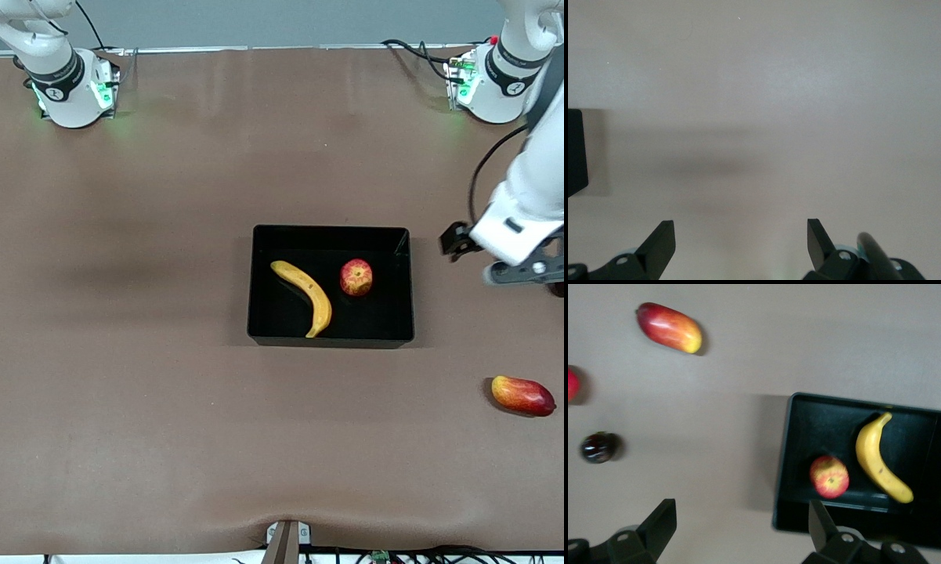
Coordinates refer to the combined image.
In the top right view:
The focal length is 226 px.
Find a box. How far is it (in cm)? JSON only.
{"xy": [575, 152], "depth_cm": 58.9}
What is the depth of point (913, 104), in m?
0.574
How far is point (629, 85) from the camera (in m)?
0.600
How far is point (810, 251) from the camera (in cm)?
14.5
